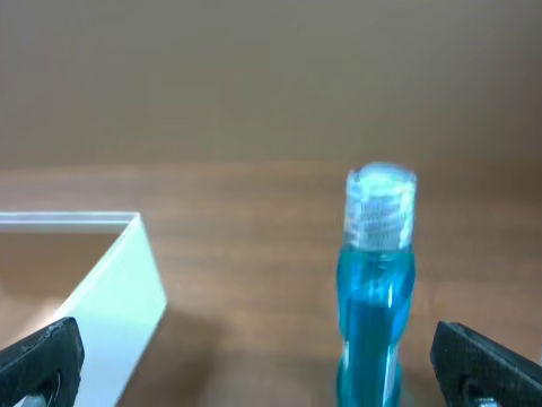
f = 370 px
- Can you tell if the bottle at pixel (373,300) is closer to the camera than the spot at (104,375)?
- Yes
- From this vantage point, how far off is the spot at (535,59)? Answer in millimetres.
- About 486 millimetres.
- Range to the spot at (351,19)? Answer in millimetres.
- Somewhere near 496 millimetres.
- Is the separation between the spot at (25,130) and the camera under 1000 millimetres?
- Yes
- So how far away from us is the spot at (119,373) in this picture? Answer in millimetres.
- Estimated at 271 millimetres.
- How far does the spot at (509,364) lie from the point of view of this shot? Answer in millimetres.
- The spot at (509,364) sits about 69 millimetres away.
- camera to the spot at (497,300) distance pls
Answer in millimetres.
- Depth: 325 millimetres.
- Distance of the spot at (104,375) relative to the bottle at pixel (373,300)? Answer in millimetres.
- Just about 200 millimetres.
